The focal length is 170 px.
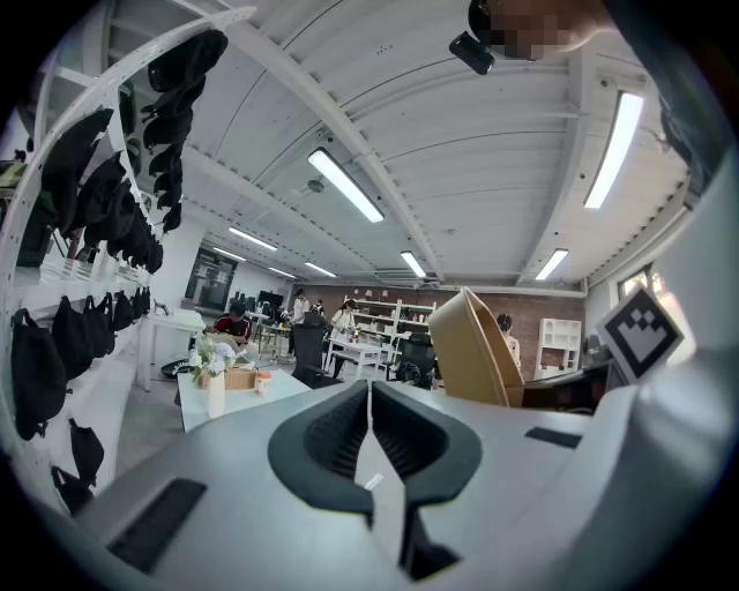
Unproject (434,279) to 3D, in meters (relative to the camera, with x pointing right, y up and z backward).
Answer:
(1.776, 0.407, -4.485)

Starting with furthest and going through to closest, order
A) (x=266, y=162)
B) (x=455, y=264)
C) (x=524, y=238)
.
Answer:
(x=455, y=264) > (x=524, y=238) > (x=266, y=162)

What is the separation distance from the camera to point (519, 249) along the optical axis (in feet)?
8.519

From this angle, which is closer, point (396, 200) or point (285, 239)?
point (396, 200)

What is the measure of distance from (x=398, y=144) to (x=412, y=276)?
354.5cm

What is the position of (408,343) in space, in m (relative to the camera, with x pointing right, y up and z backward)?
(0.585, -0.714, -2.479)

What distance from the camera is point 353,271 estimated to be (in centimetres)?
516.4

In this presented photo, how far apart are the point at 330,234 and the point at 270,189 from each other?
5.266 feet

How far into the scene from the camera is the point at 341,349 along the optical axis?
324.2 centimetres

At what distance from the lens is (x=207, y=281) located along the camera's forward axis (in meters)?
3.977

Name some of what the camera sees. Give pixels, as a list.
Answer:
- container (476, 348)

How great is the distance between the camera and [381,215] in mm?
2160

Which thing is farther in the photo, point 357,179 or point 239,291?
point 239,291

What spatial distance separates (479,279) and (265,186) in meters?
5.157

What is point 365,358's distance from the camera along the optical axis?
8.912ft

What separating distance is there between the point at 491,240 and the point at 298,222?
358.5 centimetres

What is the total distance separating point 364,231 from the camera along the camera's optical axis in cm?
335.7

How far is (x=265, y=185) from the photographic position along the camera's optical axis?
230.8 cm
